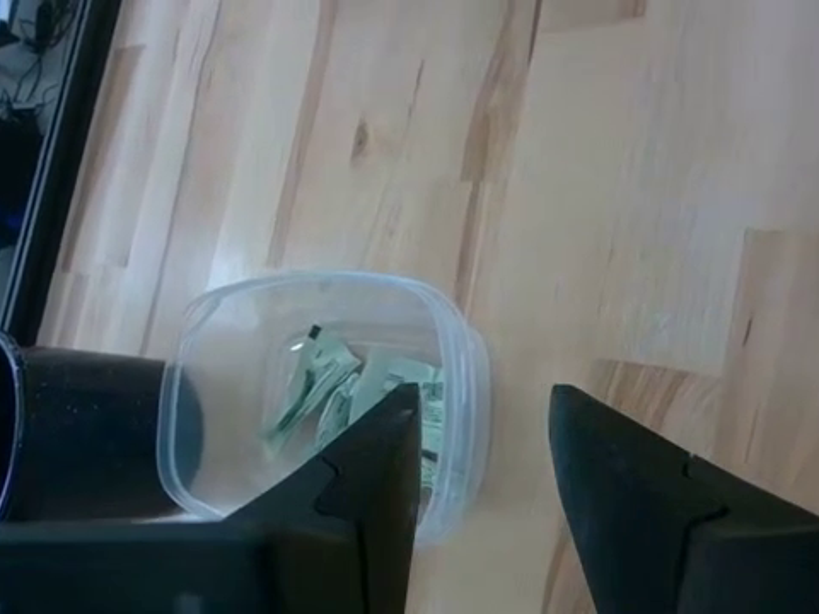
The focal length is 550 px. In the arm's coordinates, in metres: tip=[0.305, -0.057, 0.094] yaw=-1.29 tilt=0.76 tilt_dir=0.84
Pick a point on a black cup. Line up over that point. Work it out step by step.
Black cup: pixel (43, 411)
Spot straight below the gripper: (589, 432)
Offset right in the picture ≈ -0.207 m
Offset up in the picture ≈ 0.011 m
Picture right, in the arm's axes = (cos(yaw), sin(yaw)) = (cos(-1.29), sin(-1.29)) = (0.277, -0.961)
Picture up, in the arm's axes = (-sin(yaw), cos(yaw)) = (0.961, 0.277)
Move = offset right × picture right + offset up × picture up = -0.207 × (0.277, -0.961) + 0.011 × (0.961, 0.277) = (-0.047, 0.202) m
Goal = tip + move = (0.305, -0.057) + (-0.047, 0.202) = (0.258, 0.145) m
Length of the move = √((-0.047)² + 0.202²) = 0.207 m
Lined up to begin with (within 0.02 m)? 0.207 ≥ 0.02, so no
